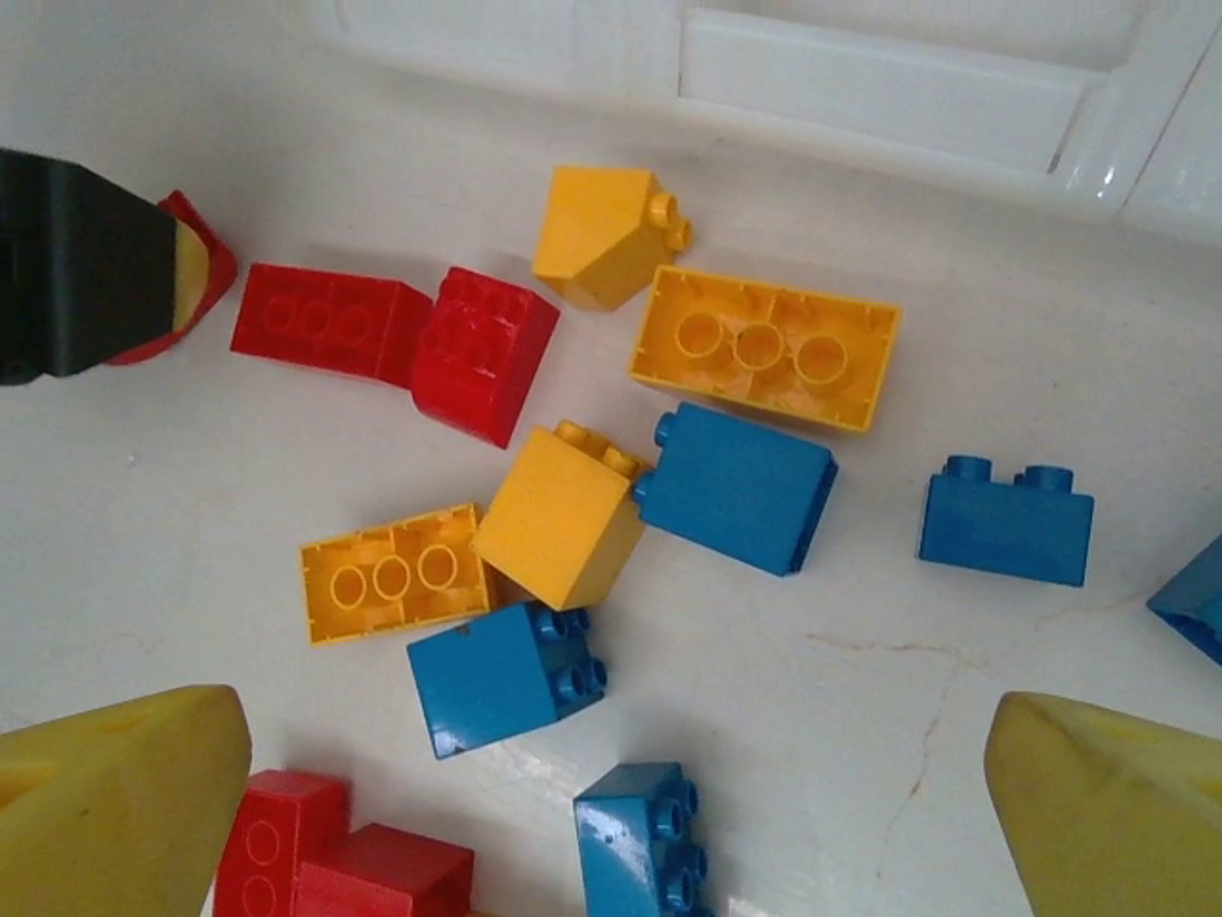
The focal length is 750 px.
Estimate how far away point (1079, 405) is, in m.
0.182
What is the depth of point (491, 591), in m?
0.210
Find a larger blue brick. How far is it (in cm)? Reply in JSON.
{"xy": [642, 860], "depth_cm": 17.6}
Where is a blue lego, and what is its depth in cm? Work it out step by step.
Position in the image: (739, 488)
Edges: (710, 548), (756, 424)
Apparent size = √((756 - 710)² + (548 - 424)²) = 132 px
True size ≈ 3.1 cm
Distance from the camera = focal length · true size / apparent size = 750 · 3.1 / 132 = 17.6 cm
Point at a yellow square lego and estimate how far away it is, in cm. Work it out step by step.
Position in the image: (562, 526)
Edges: (506, 481), (630, 552)
Apparent size = √((630 - 506)² + (552 - 481)²) = 143 px
True size ≈ 4.0 cm
Distance from the camera = focal length · true size / apparent size = 750 · 4.0 / 143 = 21.0 cm
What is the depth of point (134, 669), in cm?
28.4
